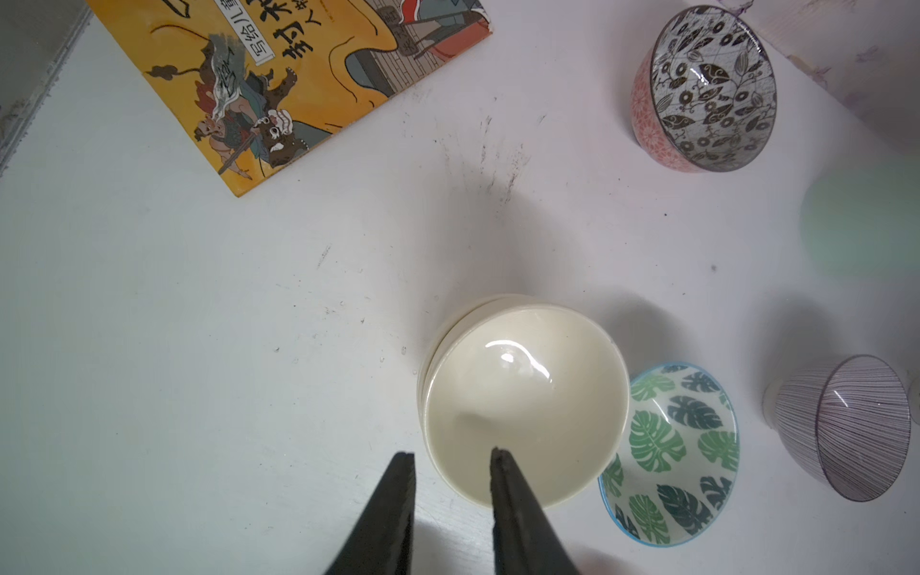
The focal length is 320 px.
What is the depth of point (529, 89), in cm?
27.0
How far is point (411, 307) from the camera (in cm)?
24.6
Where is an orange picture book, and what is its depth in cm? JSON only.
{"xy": [266, 73], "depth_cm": 21.8}
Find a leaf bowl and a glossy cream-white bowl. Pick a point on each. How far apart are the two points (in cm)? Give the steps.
Leaf bowl: pixel (666, 484), depth: about 26.0 cm
Glossy cream-white bowl: pixel (525, 382), depth: about 22.4 cm
Offset across the image: about 15.0 cm
Depth offset = 26.0 - 22.4 = 3.6 cm
Total distance = sqrt(offset across the image^2 + depth offset^2) = sqrt(15.0^2 + 3.6^2) = 15.4 cm
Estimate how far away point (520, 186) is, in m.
0.27
